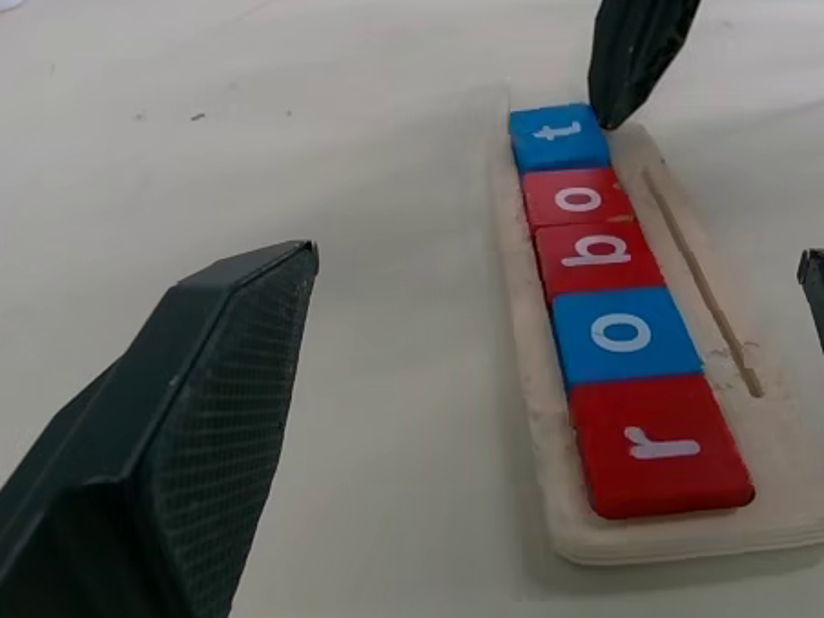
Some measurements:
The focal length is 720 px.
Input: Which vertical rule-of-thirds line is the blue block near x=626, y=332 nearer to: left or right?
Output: right
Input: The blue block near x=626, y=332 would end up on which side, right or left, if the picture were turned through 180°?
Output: left
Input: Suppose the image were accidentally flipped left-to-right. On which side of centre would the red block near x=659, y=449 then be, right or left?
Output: left
